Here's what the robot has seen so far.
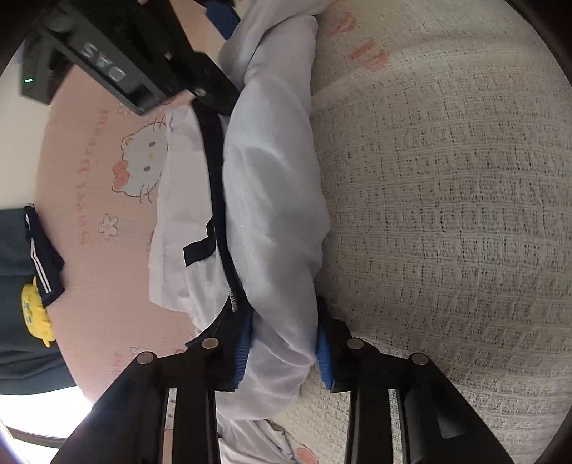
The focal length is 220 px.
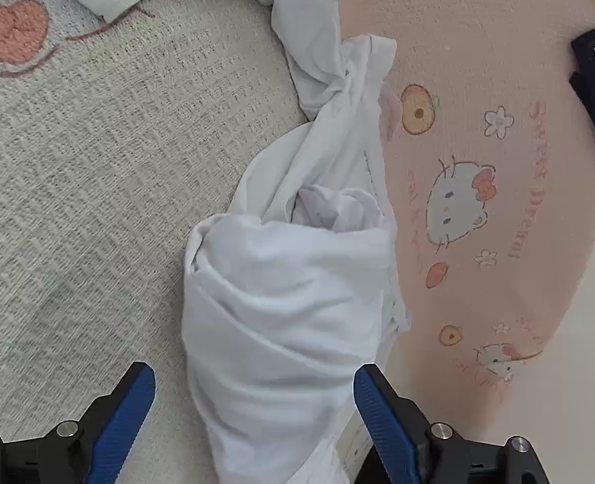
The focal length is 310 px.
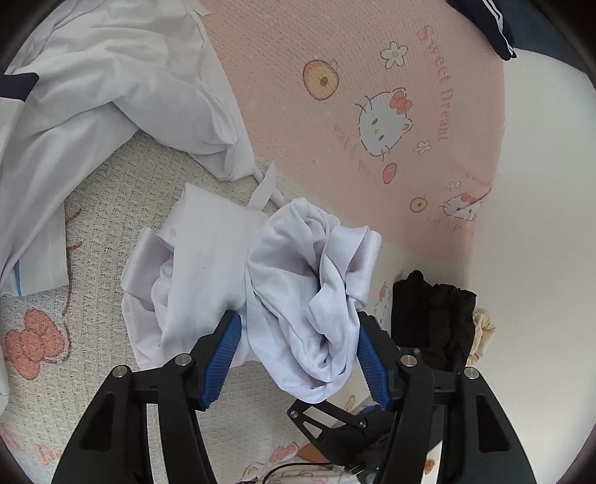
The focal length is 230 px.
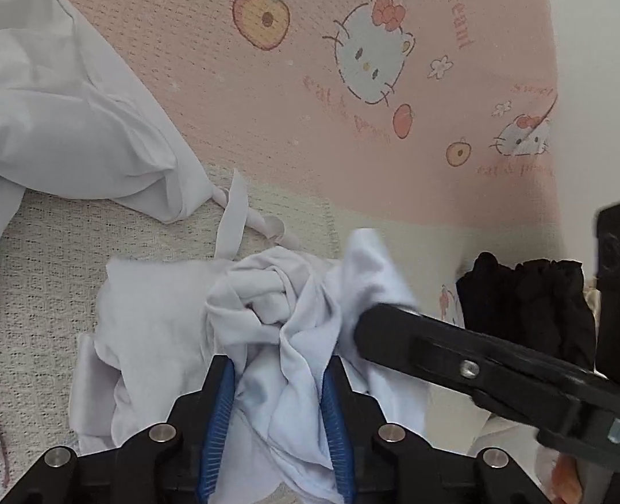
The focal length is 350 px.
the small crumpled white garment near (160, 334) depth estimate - 11.8 cm
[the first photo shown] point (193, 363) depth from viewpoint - 6.1 cm
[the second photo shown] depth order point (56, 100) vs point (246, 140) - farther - point (246, 140)
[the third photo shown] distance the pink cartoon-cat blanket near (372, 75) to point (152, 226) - 34.4 cm
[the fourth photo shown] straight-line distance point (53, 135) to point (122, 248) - 6.1 cm
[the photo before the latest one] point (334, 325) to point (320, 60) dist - 29.7 cm
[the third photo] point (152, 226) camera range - 11.6 cm
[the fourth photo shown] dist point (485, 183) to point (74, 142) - 73.5 cm
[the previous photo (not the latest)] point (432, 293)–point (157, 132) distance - 57.0 cm
